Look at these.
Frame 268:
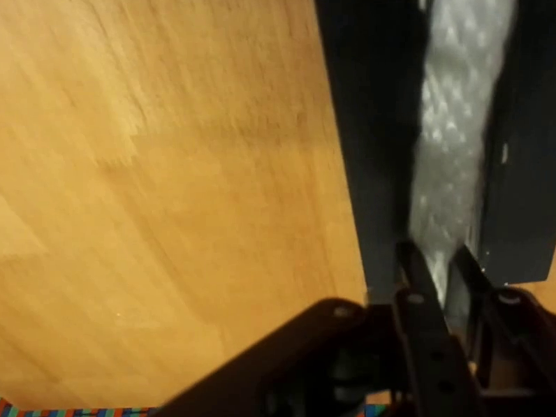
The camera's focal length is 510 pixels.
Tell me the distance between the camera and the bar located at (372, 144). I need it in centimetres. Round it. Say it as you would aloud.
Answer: Fourteen centimetres
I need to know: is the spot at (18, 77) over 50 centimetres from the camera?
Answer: Nope
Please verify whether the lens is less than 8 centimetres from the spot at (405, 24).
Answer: Nope
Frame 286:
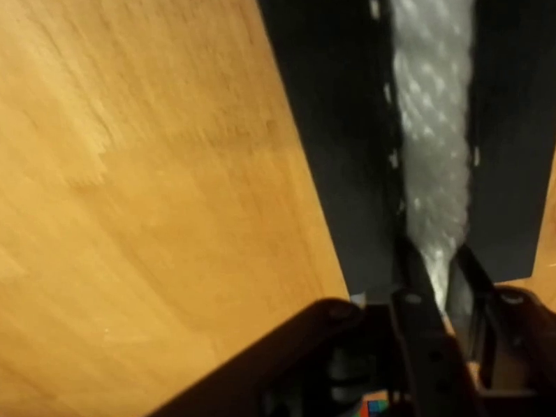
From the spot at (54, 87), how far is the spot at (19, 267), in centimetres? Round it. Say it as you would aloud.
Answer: Thirteen centimetres
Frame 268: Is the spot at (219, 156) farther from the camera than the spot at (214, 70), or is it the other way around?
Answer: The spot at (219, 156)
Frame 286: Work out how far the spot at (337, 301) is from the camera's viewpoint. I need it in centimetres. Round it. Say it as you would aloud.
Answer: Twelve centimetres
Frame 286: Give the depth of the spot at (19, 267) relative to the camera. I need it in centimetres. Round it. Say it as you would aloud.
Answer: Twenty-nine centimetres
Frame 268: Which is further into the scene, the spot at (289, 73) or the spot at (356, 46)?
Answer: The spot at (289, 73)
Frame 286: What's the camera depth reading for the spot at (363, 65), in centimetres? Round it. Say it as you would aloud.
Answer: Twelve centimetres
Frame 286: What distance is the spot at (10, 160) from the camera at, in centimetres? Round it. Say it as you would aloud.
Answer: Twenty-three centimetres
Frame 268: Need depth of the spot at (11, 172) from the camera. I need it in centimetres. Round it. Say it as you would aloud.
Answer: Twenty-six centimetres
